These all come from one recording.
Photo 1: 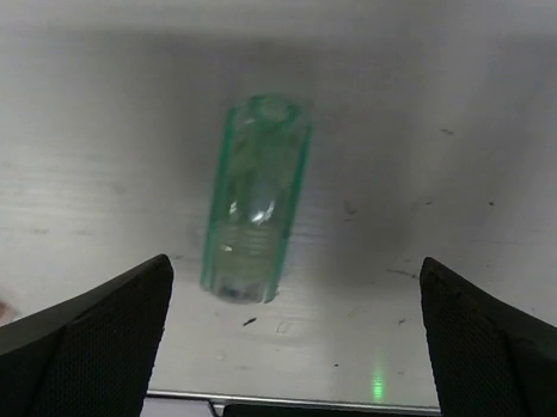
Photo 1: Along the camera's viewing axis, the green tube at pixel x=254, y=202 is 128mm out.
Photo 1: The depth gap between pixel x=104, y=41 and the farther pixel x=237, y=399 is 185mm.
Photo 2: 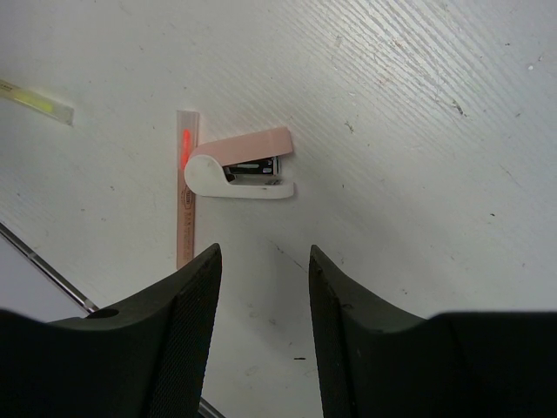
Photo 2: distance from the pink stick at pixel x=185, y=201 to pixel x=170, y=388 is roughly 168mm
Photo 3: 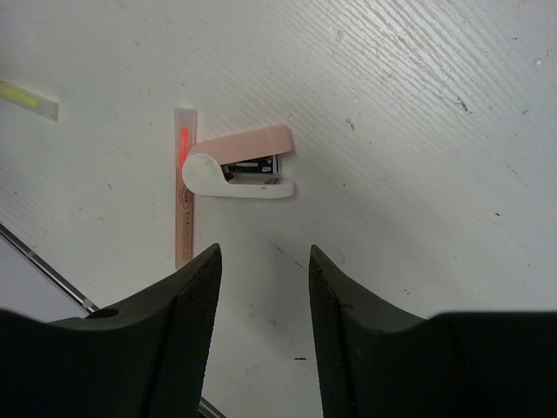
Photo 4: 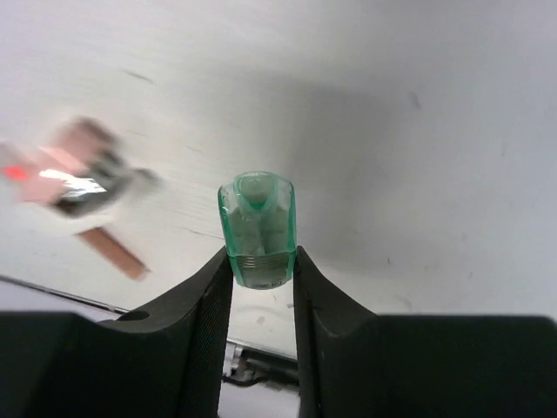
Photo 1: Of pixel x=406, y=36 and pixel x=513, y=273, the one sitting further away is pixel x=513, y=273.
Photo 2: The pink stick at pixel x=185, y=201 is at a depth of 235mm.
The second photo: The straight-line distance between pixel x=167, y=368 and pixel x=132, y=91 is 207mm.
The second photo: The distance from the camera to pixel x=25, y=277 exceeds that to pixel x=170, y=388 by 218mm.
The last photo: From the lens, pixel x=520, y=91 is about 109mm away.
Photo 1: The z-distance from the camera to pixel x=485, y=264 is 157mm.
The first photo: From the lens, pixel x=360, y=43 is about 101mm away.
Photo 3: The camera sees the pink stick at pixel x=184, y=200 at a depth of 231mm.
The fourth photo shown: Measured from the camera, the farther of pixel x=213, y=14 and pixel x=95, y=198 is pixel x=95, y=198.
